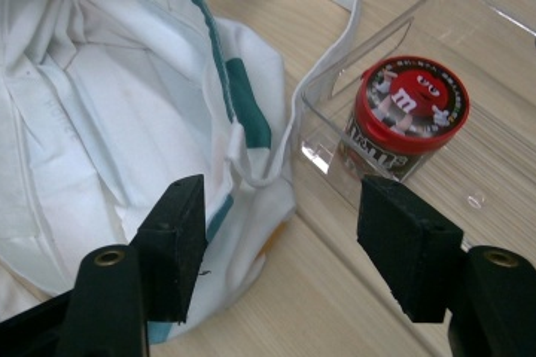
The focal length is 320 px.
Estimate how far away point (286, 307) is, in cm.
22.9
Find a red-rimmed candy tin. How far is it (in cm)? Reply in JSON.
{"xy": [411, 109], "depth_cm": 19.0}
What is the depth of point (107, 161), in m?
0.272
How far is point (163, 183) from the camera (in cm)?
26.5
